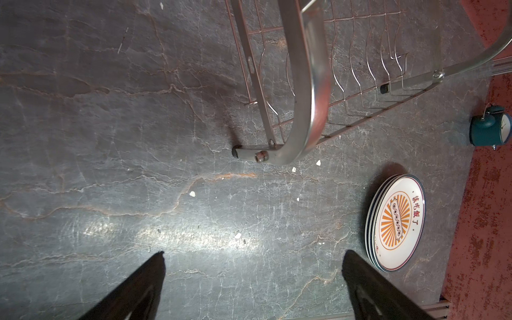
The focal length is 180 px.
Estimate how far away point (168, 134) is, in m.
0.190
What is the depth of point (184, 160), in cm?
19.8
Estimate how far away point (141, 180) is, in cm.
18.3
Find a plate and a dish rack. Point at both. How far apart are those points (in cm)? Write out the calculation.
Plate: pixel (399, 218), depth ≈ 36.7 cm
Dish rack: pixel (352, 79), depth ≈ 30.1 cm
Difference in the image plane ≈ 27.1 cm
Depth difference = 36.7 - 30.1 = 6.6 cm
Distance = √(difference in the image plane² + depth difference²) = √(27.1² + 6.6²) = 27.9 cm
